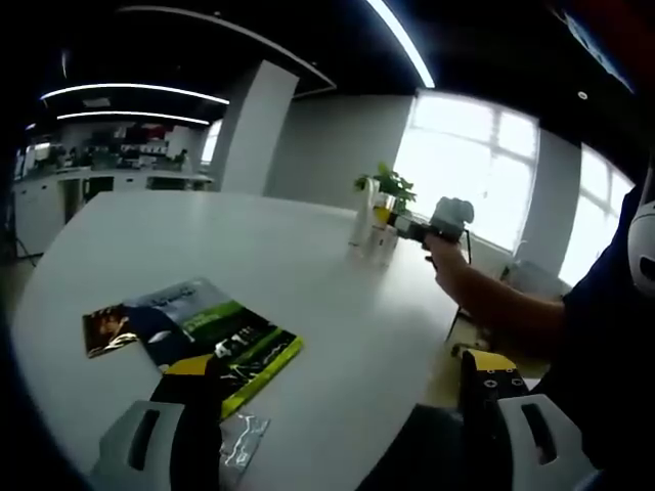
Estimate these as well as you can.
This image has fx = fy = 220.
Query: distance camera point [310, 302]
Give it in m. Tell me briefly.
Result: The camera is separated from point [310, 302] by 0.269 meters.
Query: What's farther from the viewpoint: point [170, 240] or point [250, 411]? Tell me briefly.
Result: Out of point [170, 240] and point [250, 411], the one further from the camera is point [170, 240].
Query: quick q: point [279, 284] farther from cam than point [387, 291]? True or false?
Result: False
Query: In this picture, how far from the camera is point [286, 427], in m? Tell me briefly.
Result: Looking through the camera, point [286, 427] is about 0.105 meters away.
Query: Less than 0.25 meters from the camera: is that where point [173, 338] is? True or false?
Result: True
